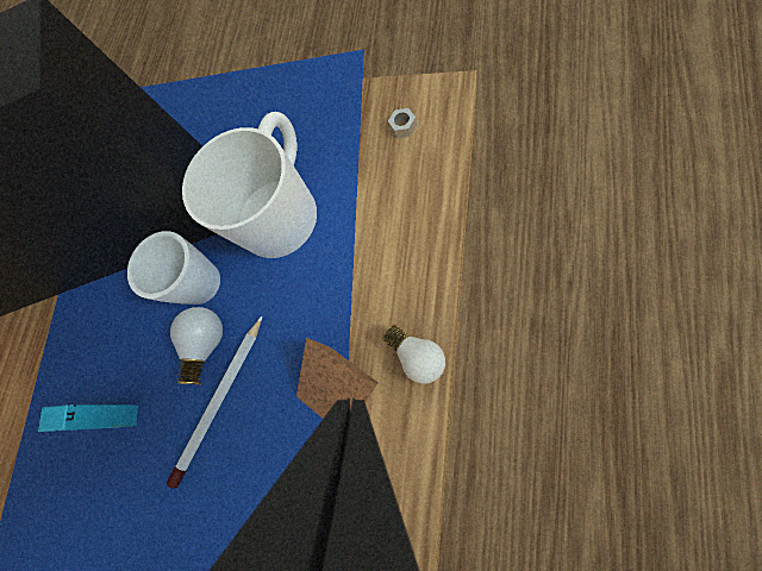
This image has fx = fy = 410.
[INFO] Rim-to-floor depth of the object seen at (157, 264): 4.6 centimetres
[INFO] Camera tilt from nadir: 21 degrees
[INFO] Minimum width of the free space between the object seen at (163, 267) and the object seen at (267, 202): 1.9 centimetres
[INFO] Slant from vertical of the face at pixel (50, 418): 90 degrees
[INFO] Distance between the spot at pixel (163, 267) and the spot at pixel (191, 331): 6.8 centimetres
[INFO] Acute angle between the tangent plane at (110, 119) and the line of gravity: 0 degrees
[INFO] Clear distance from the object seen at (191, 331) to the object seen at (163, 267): 0.7 centimetres
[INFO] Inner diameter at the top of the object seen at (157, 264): 4.3 centimetres
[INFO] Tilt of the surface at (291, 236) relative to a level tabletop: 86 degrees
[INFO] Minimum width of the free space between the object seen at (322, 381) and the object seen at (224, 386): 4.9 centimetres
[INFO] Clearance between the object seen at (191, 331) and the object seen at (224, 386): 1.1 centimetres
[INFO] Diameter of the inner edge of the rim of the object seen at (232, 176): 7.1 centimetres
